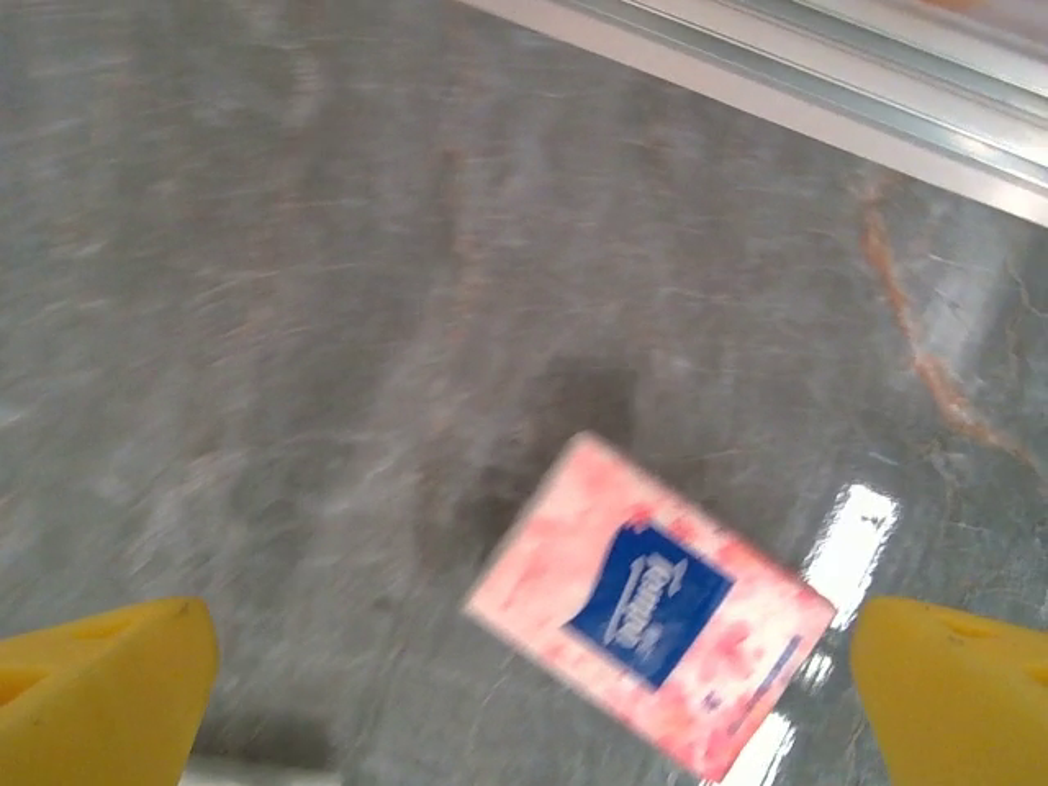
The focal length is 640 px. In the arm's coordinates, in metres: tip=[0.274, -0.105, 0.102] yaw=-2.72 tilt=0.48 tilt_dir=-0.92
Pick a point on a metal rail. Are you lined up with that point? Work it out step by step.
Metal rail: at (786, 74)
Spot straight below the gripper: (562, 536)
Offset right in the image ≈ 0.062 m
Offset up in the image ≈ 0.126 m
Image right, in the arm's axes = (cos(yaw), sin(yaw)) = (cos(-2.72), sin(-2.72)) = (-0.912, -0.409)
Image up, in the arm's axes = (-sin(yaw), cos(yaw)) = (0.409, -0.912)
Move = offset right · image right + offset up · image up = 0.062 · (-0.912, -0.409) + 0.126 · (0.409, -0.912) = (-0.005, -0.140) m
Target = tip + move = (0.274, -0.105) + (-0.005, -0.140) = (0.269, -0.245) m
Length of the move = √((-0.005)² + (-0.140)²) = 0.140 m
Lined up (within 0.02 m)? 0.140 ≥ 0.02, so no
